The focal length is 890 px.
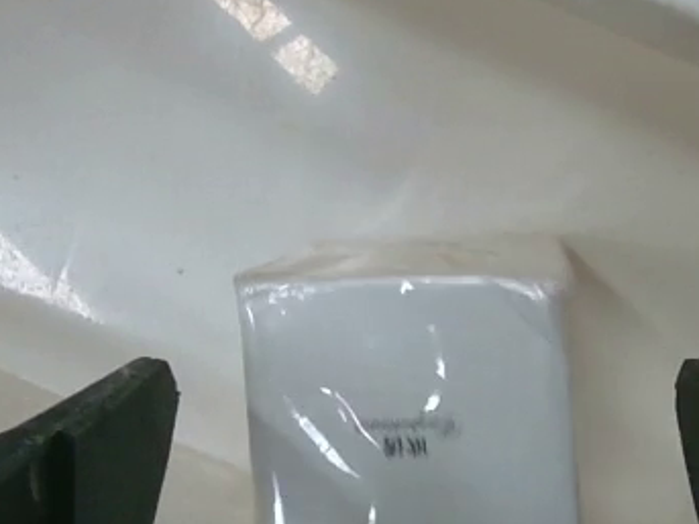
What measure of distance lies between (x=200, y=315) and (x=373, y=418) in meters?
0.070

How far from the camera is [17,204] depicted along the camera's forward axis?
0.703ft

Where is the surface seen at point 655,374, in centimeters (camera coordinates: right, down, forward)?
(6.8, 2.5, 19.0)

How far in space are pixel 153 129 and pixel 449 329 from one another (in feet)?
0.301

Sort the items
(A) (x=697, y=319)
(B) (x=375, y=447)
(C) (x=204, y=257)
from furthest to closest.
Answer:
1. (C) (x=204, y=257)
2. (A) (x=697, y=319)
3. (B) (x=375, y=447)

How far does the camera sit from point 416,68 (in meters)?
0.192

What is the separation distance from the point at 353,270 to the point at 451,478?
0.040m

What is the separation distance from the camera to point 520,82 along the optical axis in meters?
0.188

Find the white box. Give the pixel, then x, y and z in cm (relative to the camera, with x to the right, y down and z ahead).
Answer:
(3, 84), at (-7.8, -4.0, 21.1)

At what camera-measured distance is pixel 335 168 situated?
0.199 metres

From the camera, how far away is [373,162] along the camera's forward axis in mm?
197

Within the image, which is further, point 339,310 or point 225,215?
point 225,215

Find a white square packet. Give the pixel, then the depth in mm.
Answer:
[410,453], 151 mm

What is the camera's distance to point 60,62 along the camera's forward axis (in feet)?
0.679

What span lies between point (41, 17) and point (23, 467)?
137mm

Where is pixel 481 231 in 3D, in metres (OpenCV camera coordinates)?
(0.029, -0.007, 0.194)

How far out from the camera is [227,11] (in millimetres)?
198

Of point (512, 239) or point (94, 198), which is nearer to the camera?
point (512, 239)

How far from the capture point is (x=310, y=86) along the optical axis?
197 mm
